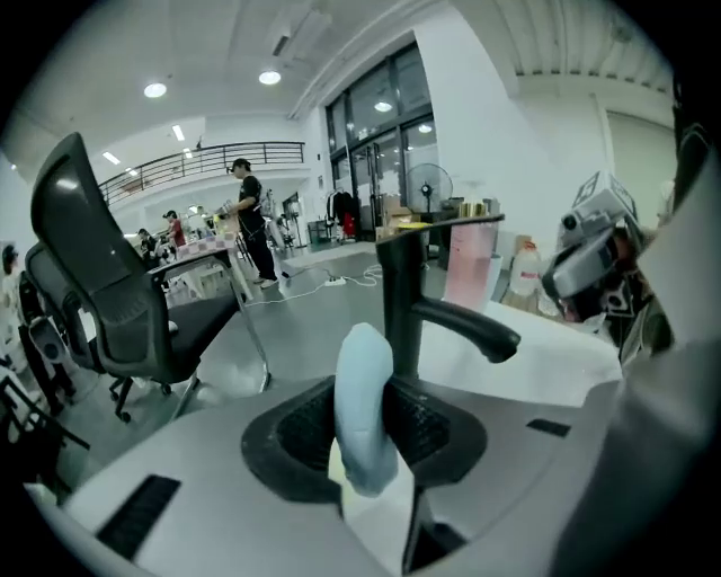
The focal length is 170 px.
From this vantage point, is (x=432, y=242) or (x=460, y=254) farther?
(x=432, y=242)

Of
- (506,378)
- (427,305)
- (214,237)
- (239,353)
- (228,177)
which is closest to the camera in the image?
(427,305)

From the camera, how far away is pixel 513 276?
61.05 inches

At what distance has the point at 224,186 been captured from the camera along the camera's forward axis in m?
3.60

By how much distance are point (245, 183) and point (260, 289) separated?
1317 mm

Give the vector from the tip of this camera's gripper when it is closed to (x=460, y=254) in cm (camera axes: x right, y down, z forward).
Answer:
(12.7, -10.1, 10.0)

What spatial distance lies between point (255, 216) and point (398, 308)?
2.21 metres

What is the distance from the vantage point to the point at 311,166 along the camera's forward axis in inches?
183.13

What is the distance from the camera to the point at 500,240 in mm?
1934

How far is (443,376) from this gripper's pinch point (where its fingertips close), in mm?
153

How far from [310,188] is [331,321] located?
5.40m

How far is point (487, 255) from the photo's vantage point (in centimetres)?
19.9

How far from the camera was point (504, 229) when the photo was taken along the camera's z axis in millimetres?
1843

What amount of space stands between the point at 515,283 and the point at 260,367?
2472mm

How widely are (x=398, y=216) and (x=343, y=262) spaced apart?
1.33 m

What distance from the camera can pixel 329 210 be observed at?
14.661 feet

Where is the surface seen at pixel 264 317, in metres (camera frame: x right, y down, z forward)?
(-0.877, 0.254, 1.411)

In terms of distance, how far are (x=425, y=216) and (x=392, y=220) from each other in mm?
650

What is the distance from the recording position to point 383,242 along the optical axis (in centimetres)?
13.3

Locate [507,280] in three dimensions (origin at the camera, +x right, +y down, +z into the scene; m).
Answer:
(1.870, -0.118, 1.775)

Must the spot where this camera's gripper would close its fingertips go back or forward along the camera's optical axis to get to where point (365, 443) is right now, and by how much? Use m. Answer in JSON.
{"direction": "back", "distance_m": 0.035}

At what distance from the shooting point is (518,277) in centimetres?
147.6

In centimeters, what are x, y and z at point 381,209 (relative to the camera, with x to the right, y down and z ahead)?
(47.8, -188.8, 375.6)

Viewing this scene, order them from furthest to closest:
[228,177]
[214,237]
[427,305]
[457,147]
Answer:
1. [228,177]
2. [457,147]
3. [214,237]
4. [427,305]

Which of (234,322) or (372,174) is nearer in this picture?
(234,322)

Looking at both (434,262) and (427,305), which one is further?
(434,262)

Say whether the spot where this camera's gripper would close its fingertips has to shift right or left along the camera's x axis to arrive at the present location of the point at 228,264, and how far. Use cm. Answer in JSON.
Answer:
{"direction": "left", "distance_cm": 51.4}
